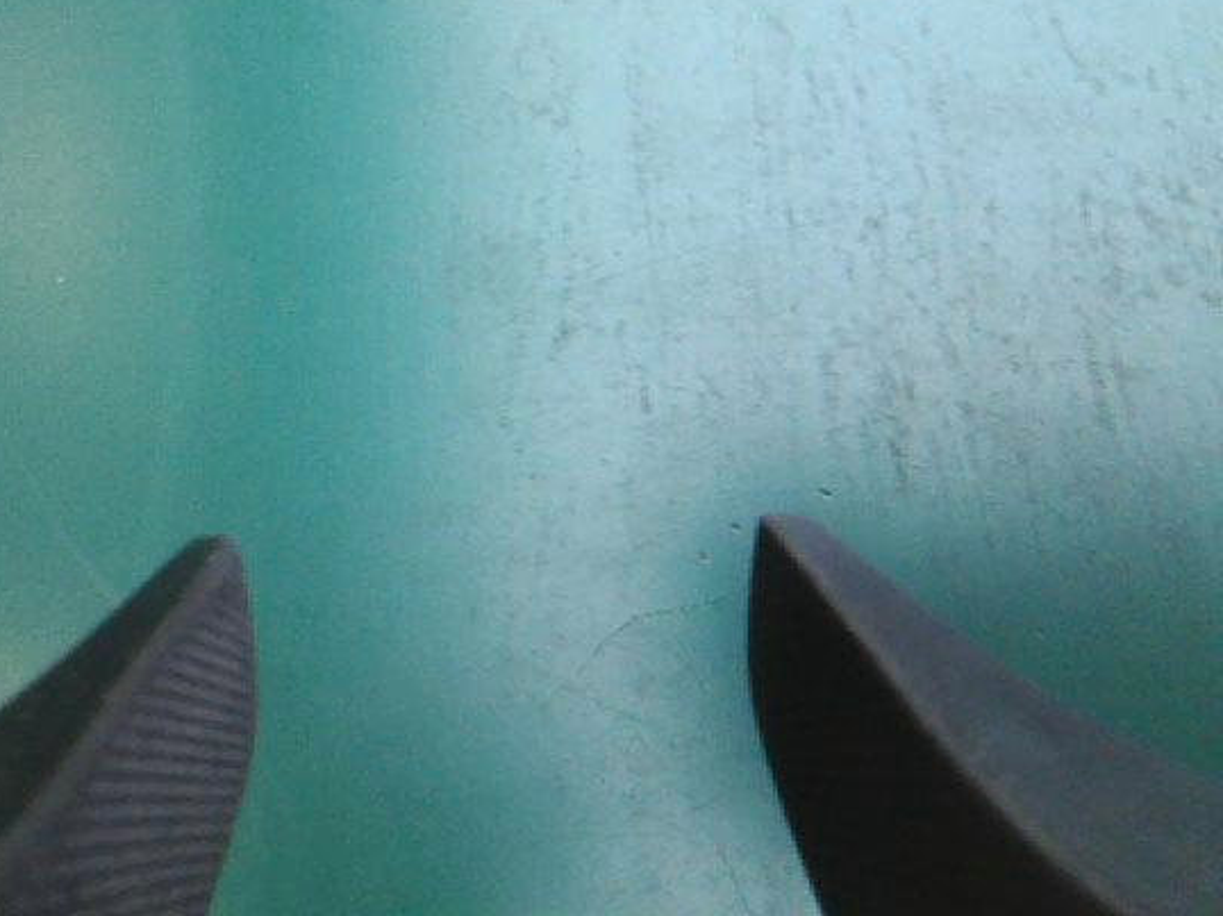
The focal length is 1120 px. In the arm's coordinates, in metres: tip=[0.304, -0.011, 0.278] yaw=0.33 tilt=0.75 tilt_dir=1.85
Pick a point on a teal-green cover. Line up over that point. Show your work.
Teal-green cover: at (862, 167)
Going straight down, the gripper lands at: (468, 710)
Error right in the picture ~ 0.136 m
Error up in the picture ~ 0.170 m
Picture right, in the arm's axes = (cos(yaw), sin(yaw)) = (cos(0.33), sin(0.33)) = (0.946, 0.324)
Picture up, in the arm's axes = (-sin(yaw), cos(yaw)) = (-0.324, 0.946)
Move = error right * picture right + error up * picture up = 0.136 * (0.946, 0.324) + 0.170 * (-0.324, 0.946) = (0.074, 0.205) m
New position = tip + move = (0.304, -0.011) + (0.074, 0.205) = (0.378, 0.194) m
Distance to move = sqrt(0.074**2 + 0.205**2) = 0.218 m
Lined up before moving (within 0.02 m)? 0.218 >= 0.02, so no
